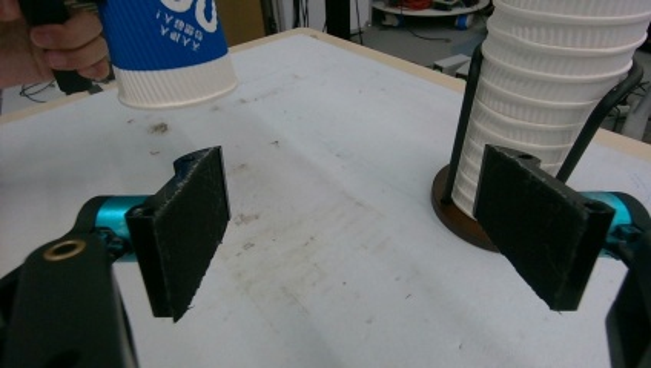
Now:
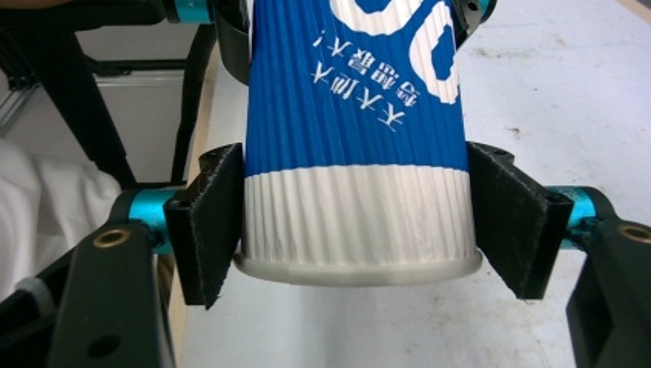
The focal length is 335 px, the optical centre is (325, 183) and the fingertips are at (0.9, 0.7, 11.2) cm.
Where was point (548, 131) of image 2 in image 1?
[298, 134]
